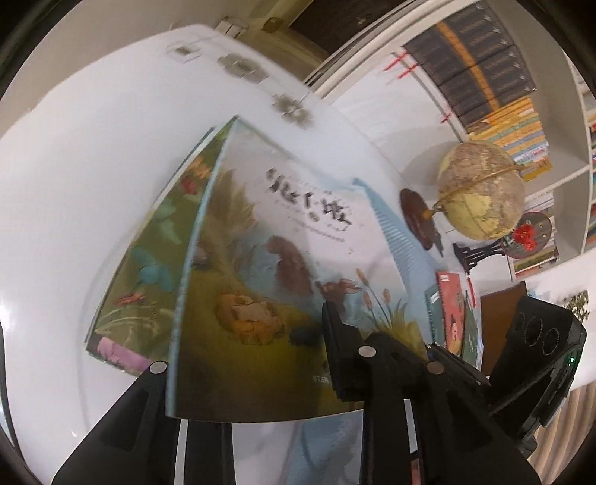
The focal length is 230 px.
Is the surface at (289, 430) more remote from the camera than the surface at (295, 310)?
Yes

Which is further off, the surface at (368, 84) or the surface at (164, 287)?
The surface at (368, 84)

the surface at (432, 335) further from lens than the surface at (215, 325)
Yes

